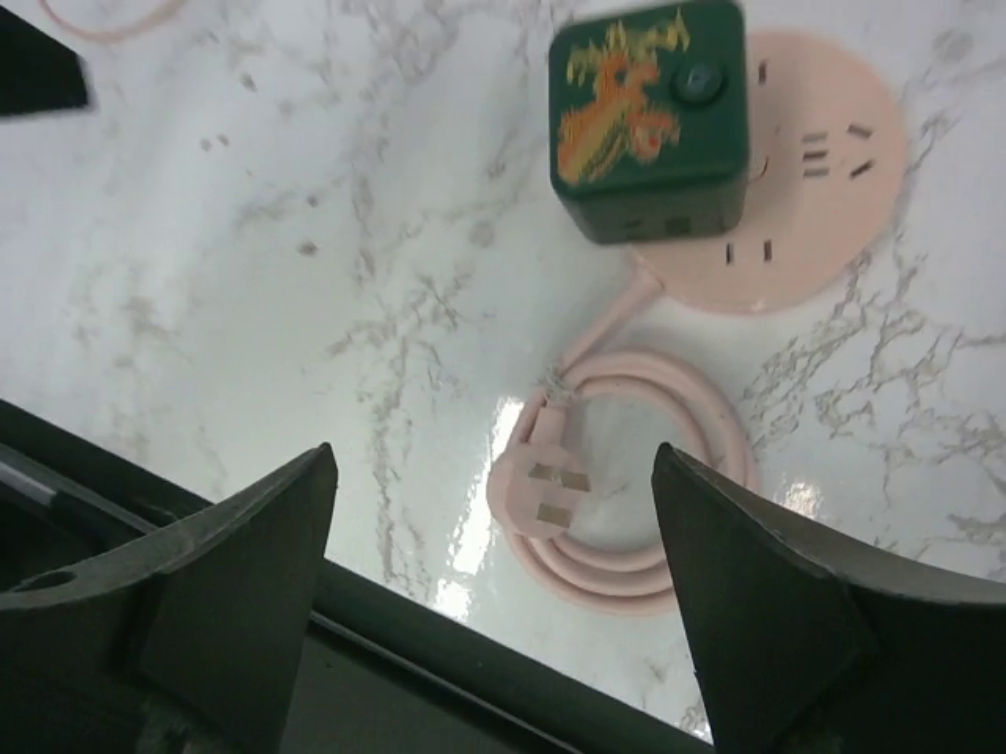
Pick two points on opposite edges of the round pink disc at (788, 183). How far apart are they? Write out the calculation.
Physical size ~ 9.7 cm
Opposite edges: (721, 310), (856, 58)
Size in the image = sqrt((856 - 721)**2 + (310 - 58)**2) = 286 px
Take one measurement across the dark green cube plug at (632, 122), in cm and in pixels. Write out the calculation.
Physical size ~ 5.5 cm
Opposite edges: (550, 126), (748, 117)
Size in the image = sqrt((748 - 550)**2 + (126 - 117)**2) = 198 px
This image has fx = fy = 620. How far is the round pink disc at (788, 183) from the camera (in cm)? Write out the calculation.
Depth = focal length * physical size / size in the image = 620 * 9.7 / 286 = 21.0 cm
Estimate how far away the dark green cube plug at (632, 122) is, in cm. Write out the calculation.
Depth = focal length * physical size / size in the image = 620 * 5.5 / 198 = 17.2 cm
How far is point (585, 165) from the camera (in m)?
0.18
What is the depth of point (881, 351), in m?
0.23
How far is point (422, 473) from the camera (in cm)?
28.2
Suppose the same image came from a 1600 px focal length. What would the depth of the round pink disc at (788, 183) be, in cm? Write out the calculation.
Depth = focal length * physical size / size in the image = 1600 * 9.7 / 286 = 54.3 cm
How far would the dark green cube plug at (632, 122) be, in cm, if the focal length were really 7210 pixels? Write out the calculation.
Depth = focal length * physical size / size in the image = 7210 * 5.5 / 198 = 200.3 cm
